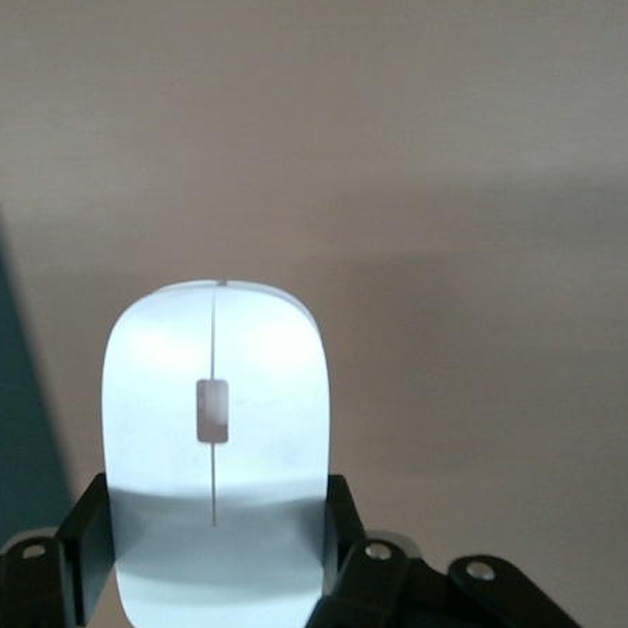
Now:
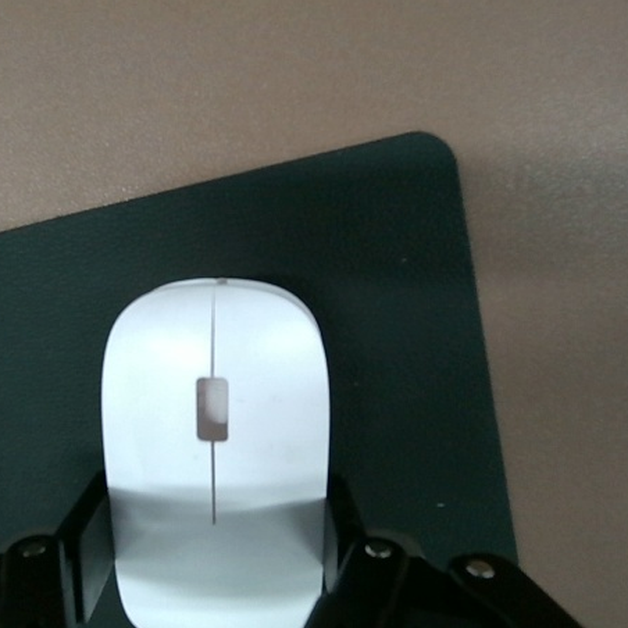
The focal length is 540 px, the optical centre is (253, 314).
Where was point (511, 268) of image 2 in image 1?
[24, 262]
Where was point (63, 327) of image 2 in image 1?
out of view
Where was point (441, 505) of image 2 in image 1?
[7, 388]
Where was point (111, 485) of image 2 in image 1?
moved
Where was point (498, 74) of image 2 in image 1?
[3, 162]
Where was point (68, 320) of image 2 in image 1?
out of view
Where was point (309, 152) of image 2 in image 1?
out of view
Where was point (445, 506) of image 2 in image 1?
[9, 389]
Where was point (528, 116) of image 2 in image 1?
[21, 183]
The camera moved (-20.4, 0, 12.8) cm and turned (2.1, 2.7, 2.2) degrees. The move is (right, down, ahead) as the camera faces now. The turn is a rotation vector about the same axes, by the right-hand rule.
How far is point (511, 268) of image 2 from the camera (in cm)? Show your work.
Match in image 1: (24, 262)
Lens distortion: small
With the camera's turn undone = (24, 262) rotated by (-2.1, -2.7, -2.2) degrees = (-8, 290)
Disparity in x = -8 - 511 = -519 px
Pixels from centre = -8 - 253 = -261 px
Depth = (focal length · move right - pixels from centre · move ahead) / disparity = (540 · (-20.4) - (-261) · 12.8) / (-519) = (-11016 - (-3340.8)) / (-519) = -7675.2 / (-519) = 14.8 cm
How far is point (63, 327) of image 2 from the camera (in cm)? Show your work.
Match in image 1: out of view, so can't triangulate
Depth by eye ≈ 15.3 cm
